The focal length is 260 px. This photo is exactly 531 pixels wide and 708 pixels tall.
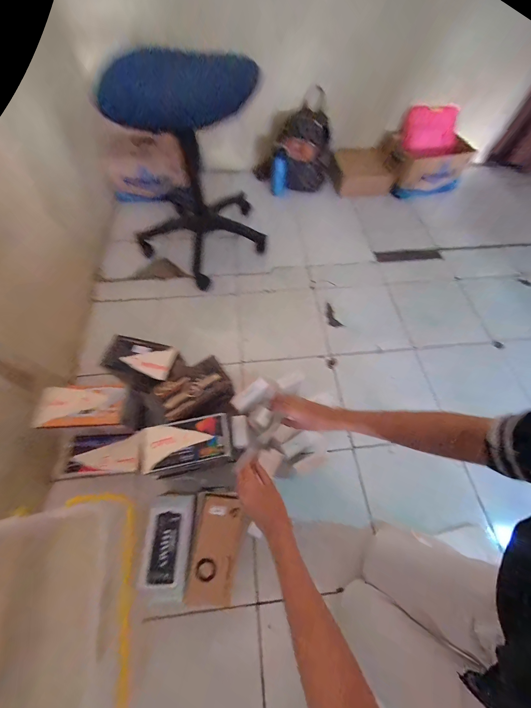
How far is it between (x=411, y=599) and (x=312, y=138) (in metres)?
1.446

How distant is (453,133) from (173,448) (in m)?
1.755

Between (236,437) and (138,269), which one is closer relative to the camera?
(236,437)

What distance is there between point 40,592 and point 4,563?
0.101 m

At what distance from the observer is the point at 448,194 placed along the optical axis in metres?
1.433

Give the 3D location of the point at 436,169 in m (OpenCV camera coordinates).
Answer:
(0.873, -0.941, 1.311)

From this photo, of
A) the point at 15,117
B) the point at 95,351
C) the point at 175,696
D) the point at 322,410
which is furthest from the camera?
the point at 15,117

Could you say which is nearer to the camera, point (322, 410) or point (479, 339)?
point (322, 410)

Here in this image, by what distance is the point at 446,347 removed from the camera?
862 millimetres

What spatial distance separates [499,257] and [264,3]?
1.357 m

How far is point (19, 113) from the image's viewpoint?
3.193 feet

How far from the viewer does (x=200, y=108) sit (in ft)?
3.479

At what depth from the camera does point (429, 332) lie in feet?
3.624

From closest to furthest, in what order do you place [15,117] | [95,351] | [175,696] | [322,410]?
[322,410] < [175,696] < [95,351] < [15,117]

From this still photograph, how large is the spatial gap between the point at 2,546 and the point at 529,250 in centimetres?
217.7

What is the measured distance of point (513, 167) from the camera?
58.47 inches

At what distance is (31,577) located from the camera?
57.3 centimetres

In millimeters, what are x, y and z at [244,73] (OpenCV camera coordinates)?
(-70, -957, 875)

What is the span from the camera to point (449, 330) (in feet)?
3.575

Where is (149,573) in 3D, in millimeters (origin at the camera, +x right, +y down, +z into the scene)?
(-222, 421, 492)

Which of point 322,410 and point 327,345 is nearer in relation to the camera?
point 322,410

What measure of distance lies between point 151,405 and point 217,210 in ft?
3.110

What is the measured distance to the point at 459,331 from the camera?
1.082m
